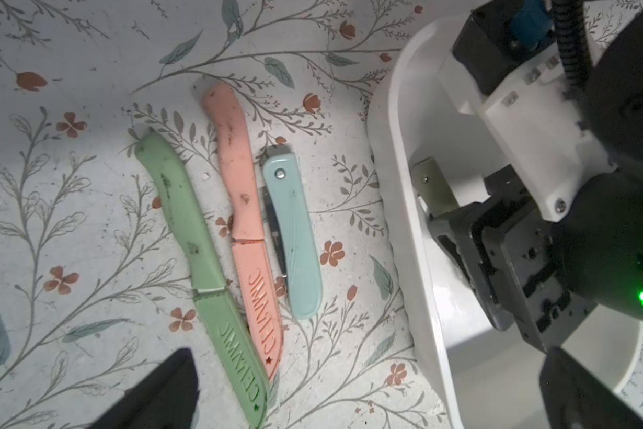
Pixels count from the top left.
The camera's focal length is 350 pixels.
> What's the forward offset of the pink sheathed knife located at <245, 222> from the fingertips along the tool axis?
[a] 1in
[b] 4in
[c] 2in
b
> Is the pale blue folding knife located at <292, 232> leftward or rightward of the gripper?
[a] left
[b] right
a
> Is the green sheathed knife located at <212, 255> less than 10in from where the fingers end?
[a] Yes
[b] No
a
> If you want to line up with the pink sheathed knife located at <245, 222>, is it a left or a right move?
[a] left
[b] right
a
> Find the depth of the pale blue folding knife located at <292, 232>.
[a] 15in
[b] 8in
b
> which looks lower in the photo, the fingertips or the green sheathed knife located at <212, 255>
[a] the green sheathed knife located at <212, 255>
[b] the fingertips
b
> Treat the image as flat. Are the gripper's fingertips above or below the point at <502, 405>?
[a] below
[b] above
b
